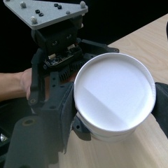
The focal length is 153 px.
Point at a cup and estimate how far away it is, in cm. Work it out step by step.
Location: (113, 92)
Opposite edges: (83, 65), (141, 122)
Size in pixels = sqrt((141 - 83)^2 + (122 - 65)^2) = 81 px
Physical size ≈ 4.7 cm
Distance = focal length * physical size / size in pixels = 153 * 4.7 / 81 = 8.9 cm
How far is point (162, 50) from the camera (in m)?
0.359
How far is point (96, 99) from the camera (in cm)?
8.9
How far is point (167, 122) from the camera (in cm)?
8.4
